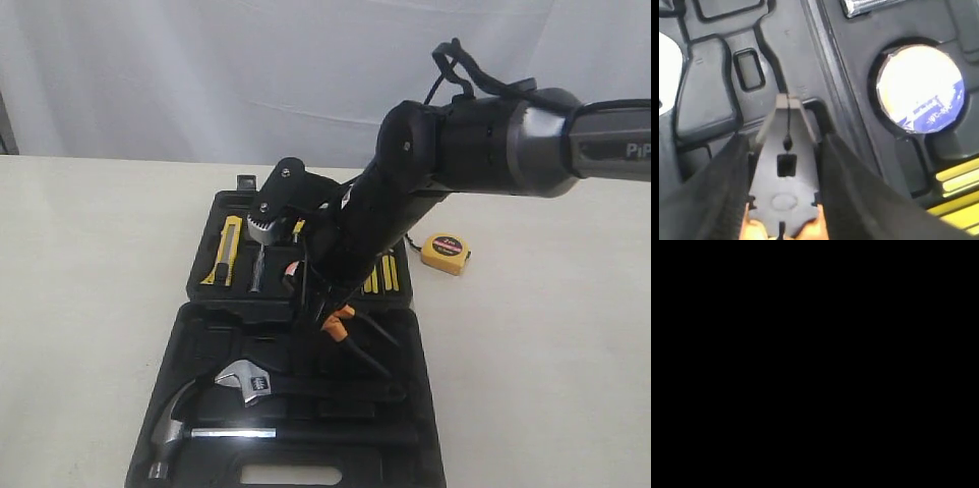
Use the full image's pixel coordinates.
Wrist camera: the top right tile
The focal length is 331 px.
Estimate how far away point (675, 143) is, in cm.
18.3
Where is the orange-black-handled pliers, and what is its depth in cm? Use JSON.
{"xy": [785, 178], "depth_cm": 10.9}
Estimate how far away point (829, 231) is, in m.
0.102
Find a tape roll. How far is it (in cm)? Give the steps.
Location: (920, 90)
Edge pixels: (915, 44), (926, 132)
Size in the image = √((926 - 915)² + (132 - 44)²) = 89 px
True size ≈ 5.2 cm
Depth = focal length × true size / size in the image = 331 × 5.2 / 89 = 19.3 cm
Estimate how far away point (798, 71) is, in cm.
18.8
